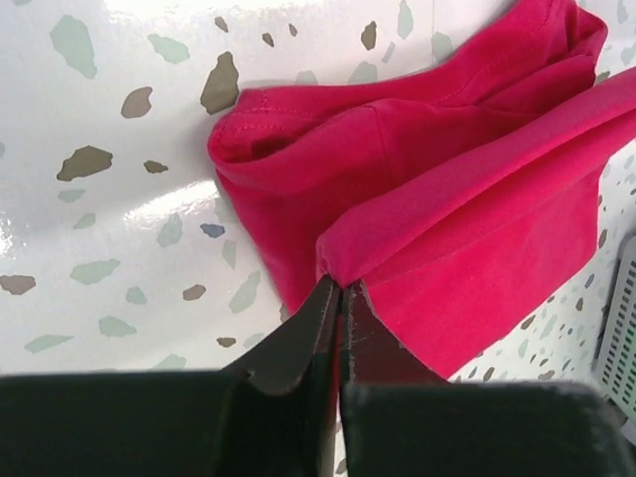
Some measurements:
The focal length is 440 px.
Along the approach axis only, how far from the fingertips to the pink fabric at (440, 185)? Something like 0.04 meters.
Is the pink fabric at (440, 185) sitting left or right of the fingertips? Should be right.
